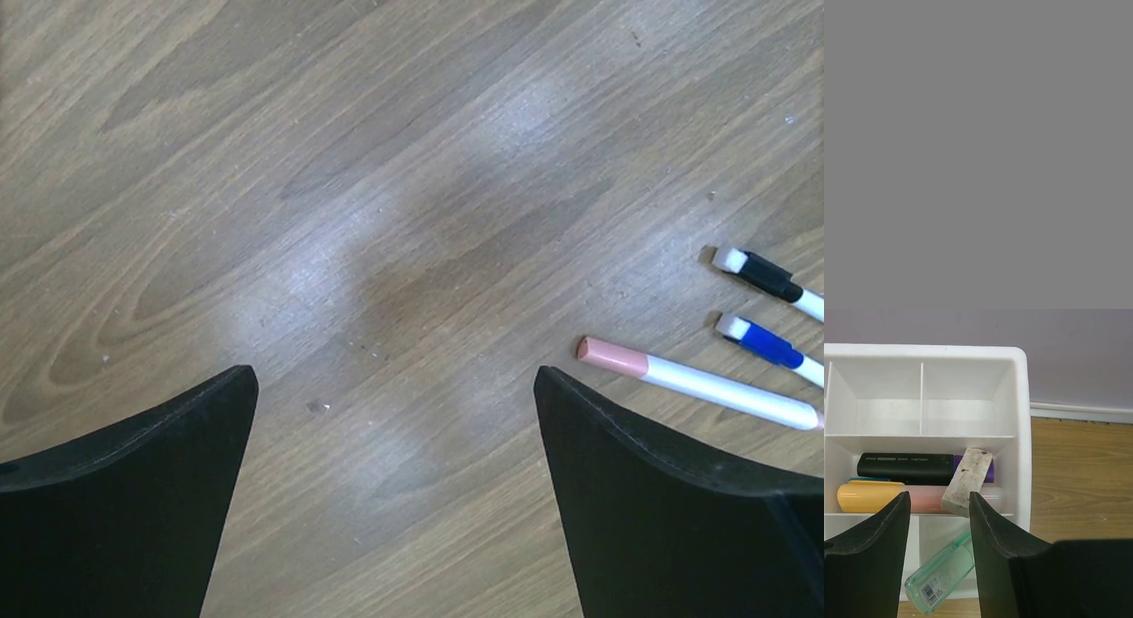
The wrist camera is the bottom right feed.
How far forward along the gripper's axis does the black highlighter at (x=906, y=467) sit relative to the gripper's fingertips, in inches? roughly 1.6in
How far forward along the gripper's axis does the speckled grey block at (x=967, y=481) sit relative to the gripper's fingertips, in inches? roughly 0.7in
Sideways move to line up with the speckled grey block at (x=967, y=481), please. (Unit: inches) 0.7in to the right
how far is the hand from the mint highlighter at (x=941, y=573) at the finger tips
(Unit: inches) roughly 2.1in
Align with the black highlighter at (x=906, y=467): left or right? left
